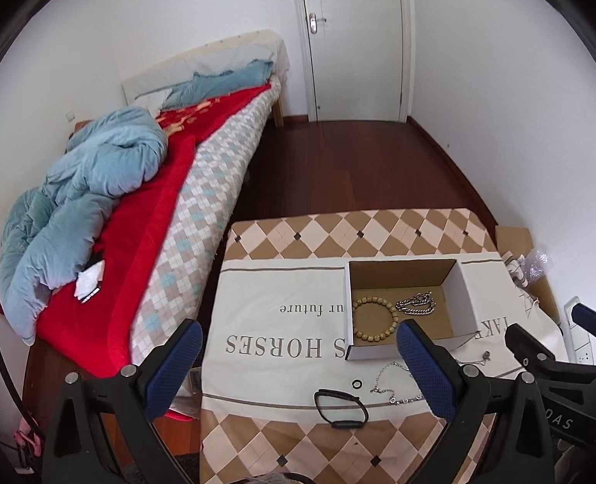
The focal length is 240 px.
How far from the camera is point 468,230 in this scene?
0.424 m

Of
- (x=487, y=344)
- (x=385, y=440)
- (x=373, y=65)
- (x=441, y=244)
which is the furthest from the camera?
(x=373, y=65)

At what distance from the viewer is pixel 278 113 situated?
1900 mm

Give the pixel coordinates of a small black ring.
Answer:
(357,384)

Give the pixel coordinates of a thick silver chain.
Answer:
[417,305]

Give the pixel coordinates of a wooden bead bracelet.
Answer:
[374,319]

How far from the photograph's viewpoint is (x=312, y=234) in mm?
459

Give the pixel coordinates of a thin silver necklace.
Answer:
(389, 379)

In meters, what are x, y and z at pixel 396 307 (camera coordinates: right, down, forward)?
(0.153, 0.101, 0.336)

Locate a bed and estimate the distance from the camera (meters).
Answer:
(173,221), 0.499 meters

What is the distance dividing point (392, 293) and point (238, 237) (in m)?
0.317

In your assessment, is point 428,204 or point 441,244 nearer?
point 441,244

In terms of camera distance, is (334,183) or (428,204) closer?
(428,204)

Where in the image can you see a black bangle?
(340, 409)

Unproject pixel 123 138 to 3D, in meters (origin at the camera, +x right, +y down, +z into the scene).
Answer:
(-0.546, -0.331, 0.540)

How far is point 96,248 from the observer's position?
1.460 feet

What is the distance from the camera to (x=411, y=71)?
1.518 meters

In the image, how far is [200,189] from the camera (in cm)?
58.6

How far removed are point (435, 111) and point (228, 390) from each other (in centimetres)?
200.2

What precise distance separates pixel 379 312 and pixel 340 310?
0.199ft

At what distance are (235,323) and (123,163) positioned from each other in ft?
1.743

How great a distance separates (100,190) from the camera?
50.1 centimetres

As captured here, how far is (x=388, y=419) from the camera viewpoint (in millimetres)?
230
